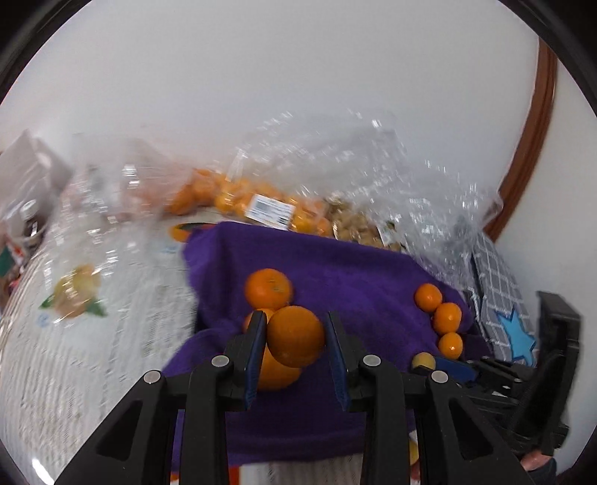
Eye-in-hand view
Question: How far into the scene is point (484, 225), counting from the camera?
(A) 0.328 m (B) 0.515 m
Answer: B

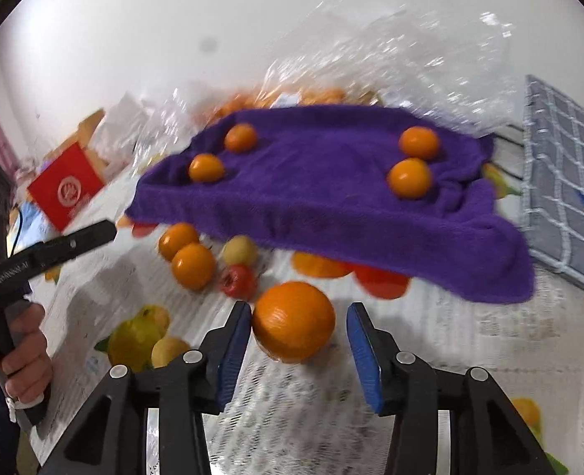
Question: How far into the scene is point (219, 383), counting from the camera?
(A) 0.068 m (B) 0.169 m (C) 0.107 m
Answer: A

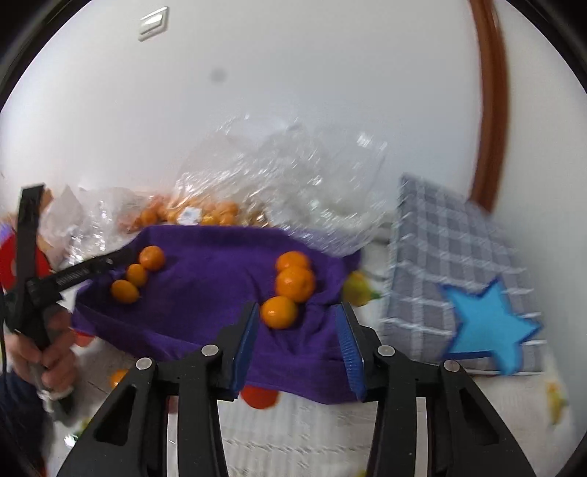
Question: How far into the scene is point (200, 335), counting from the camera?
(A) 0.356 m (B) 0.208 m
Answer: B

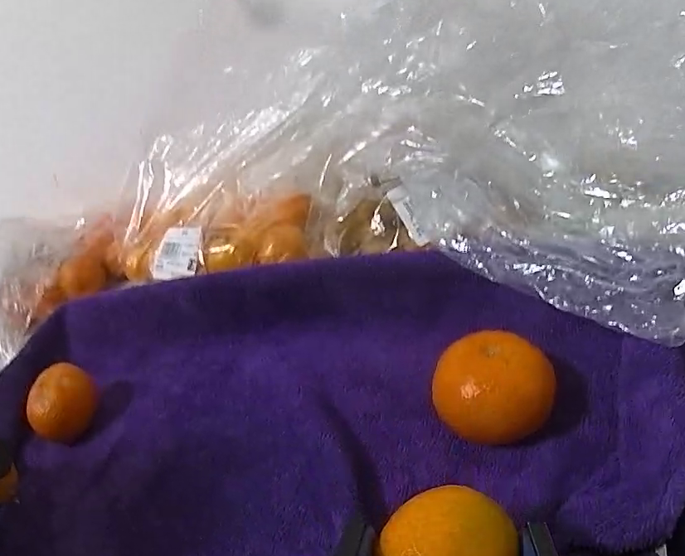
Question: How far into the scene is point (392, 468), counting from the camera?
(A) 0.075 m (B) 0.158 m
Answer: B

